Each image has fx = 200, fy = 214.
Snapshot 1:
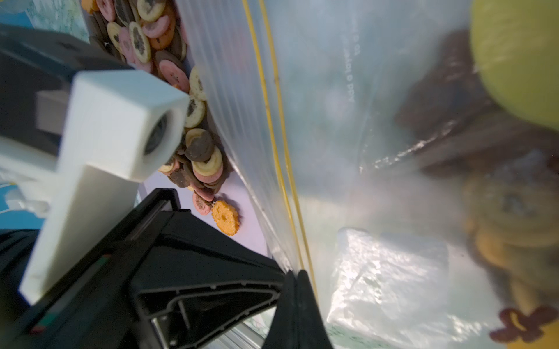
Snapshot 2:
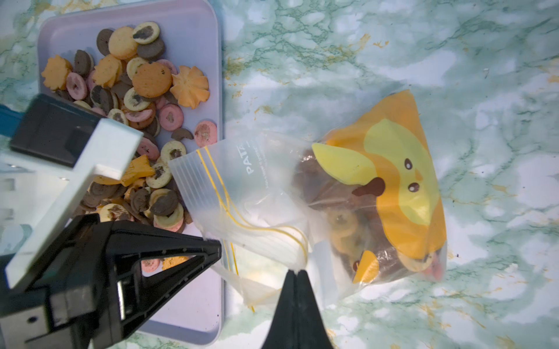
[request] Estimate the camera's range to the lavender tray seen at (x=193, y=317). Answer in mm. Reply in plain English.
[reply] The camera is 244 mm from the lavender tray seen at (x=193, y=317).
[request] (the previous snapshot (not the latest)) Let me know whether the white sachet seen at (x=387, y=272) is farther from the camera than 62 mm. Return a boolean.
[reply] true
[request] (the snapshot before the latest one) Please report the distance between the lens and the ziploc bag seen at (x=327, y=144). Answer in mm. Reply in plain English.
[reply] Around 139 mm.
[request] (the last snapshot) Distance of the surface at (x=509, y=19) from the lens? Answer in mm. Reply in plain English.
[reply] Around 173 mm.
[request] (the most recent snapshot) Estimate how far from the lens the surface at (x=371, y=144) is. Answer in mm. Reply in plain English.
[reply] Depth: 149 mm.
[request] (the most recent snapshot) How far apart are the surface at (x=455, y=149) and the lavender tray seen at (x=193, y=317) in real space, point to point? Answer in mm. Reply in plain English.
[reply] It's about 342 mm.
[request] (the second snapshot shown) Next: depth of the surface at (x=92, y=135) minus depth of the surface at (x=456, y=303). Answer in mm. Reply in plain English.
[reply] Close to -77 mm.
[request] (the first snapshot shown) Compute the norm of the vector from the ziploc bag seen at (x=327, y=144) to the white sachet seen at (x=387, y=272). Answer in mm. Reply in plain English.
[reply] Somewhere around 98 mm.
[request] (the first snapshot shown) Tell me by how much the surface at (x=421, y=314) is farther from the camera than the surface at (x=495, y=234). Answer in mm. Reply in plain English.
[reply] Looks like 34 mm.
